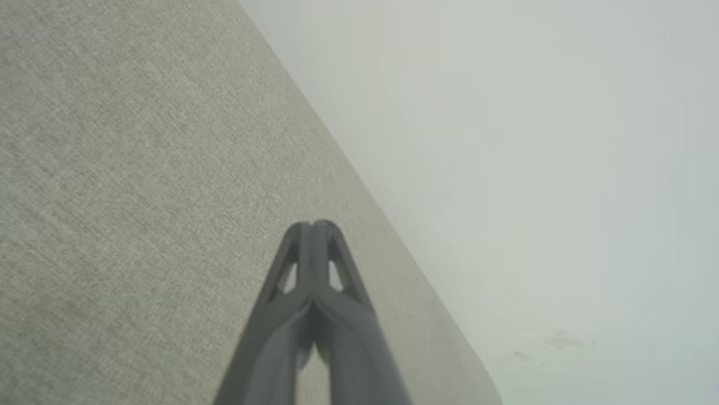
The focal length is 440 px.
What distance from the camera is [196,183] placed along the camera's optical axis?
0.228 m

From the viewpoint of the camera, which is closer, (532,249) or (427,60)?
(427,60)

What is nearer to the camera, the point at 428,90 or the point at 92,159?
the point at 92,159

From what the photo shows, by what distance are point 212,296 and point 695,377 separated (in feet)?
3.825

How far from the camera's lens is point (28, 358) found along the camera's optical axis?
0.134m

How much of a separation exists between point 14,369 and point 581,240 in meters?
0.783

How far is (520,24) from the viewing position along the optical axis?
0.541 meters

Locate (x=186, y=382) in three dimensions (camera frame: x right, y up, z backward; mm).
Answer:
(-74, -77, -182)

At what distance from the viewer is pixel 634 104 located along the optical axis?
59.8 centimetres

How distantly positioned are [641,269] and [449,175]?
40.2cm

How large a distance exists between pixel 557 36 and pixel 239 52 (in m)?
0.409

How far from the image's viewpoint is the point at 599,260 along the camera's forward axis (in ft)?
2.542

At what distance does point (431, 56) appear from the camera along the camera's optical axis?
571 millimetres

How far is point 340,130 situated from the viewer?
0.645 metres

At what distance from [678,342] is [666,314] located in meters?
0.107

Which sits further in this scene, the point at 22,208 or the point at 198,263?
the point at 198,263

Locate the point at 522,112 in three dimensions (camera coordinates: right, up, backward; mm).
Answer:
(223, 123, -612)

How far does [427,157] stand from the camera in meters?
0.665

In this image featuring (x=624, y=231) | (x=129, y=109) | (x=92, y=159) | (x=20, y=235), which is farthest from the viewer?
(x=624, y=231)

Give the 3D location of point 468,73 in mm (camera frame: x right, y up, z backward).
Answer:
(143, 171, -582)

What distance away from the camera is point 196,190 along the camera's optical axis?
8.90 inches

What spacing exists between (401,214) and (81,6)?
0.585m

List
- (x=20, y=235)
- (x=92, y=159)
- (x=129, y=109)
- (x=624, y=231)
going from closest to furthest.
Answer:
1. (x=20, y=235)
2. (x=92, y=159)
3. (x=129, y=109)
4. (x=624, y=231)
